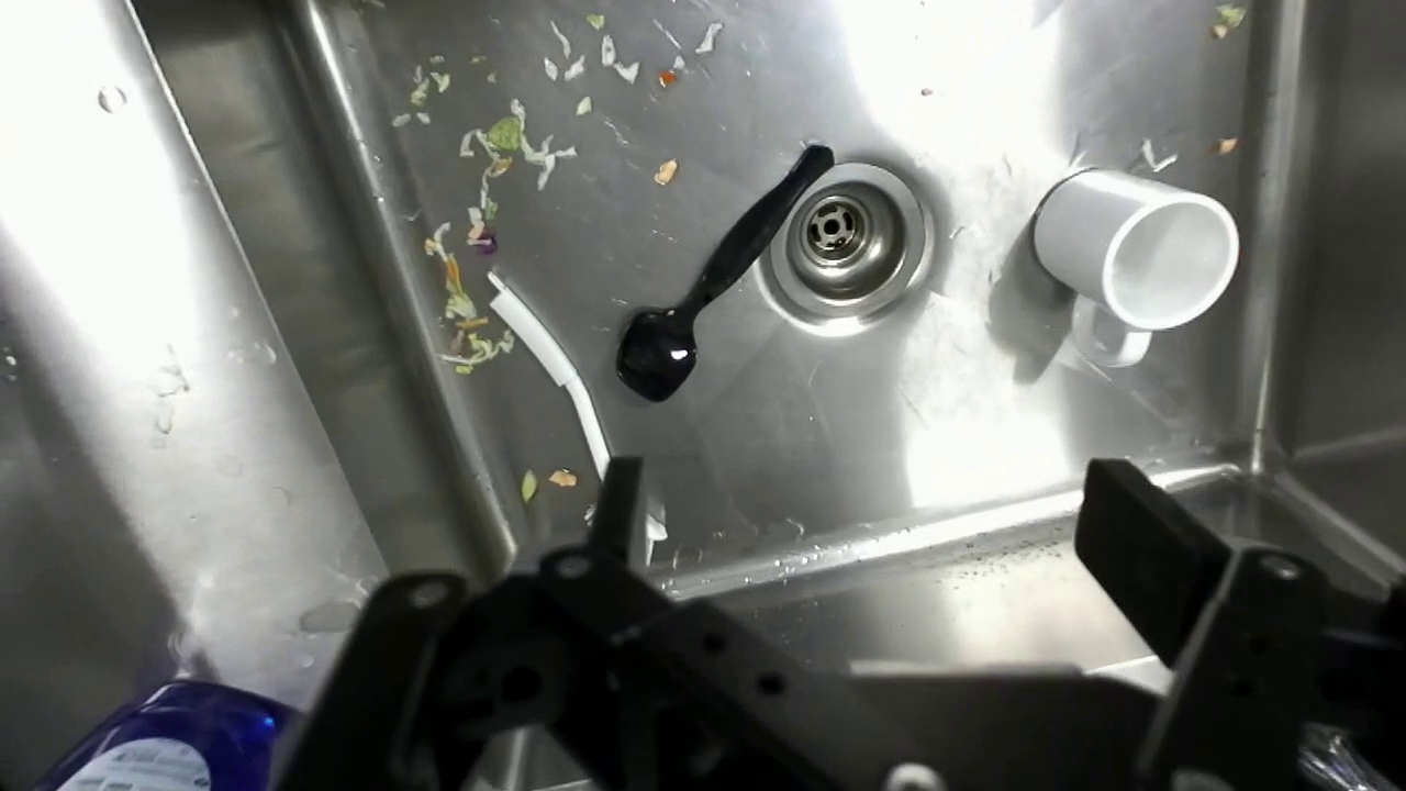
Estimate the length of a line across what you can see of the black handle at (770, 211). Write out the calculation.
Actual size ≈ 15.0 cm
Edge pixels: (685, 314), (825, 146)
Apparent size = √((825 - 685)² + (314 - 146)²) = 219 px
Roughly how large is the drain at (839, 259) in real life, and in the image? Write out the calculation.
Actual size ≈ 12.1 cm
Edge pixels: (788, 312), (909, 190)
Apparent size = √((909 - 788)² + (312 - 190)²) = 172 px
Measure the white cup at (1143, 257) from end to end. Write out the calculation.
Actual size ≈ 11.6 cm
Edge pixels: (1105, 171), (1174, 327)
Apparent size = √((1174 - 1105)² + (327 - 171)²) = 171 px
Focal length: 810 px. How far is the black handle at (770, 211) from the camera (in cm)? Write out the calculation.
Depth = focal length × actual size / apparent size = 810 × 15.0 / 219 = 55.5 cm
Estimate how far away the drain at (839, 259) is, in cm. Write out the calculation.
Depth = focal length × actual size / apparent size = 810 × 12.1 / 172 = 57.0 cm
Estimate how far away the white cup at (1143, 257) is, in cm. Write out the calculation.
Depth = focal length × actual size / apparent size = 810 × 11.6 / 171 = 54.9 cm
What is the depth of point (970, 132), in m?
0.552
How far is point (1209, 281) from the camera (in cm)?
50.4
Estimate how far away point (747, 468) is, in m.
0.647
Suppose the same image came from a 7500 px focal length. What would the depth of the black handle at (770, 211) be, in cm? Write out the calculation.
Depth = focal length × actual size / apparent size = 7500 × 15.0 / 219 = 513.7 cm
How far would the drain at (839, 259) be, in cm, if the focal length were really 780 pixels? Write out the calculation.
Depth = focal length × actual size / apparent size = 780 × 12.1 / 172 = 54.9 cm
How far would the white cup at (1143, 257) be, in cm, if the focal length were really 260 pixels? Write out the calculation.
Depth = focal length × actual size / apparent size = 260 × 11.6 / 171 = 17.6 cm
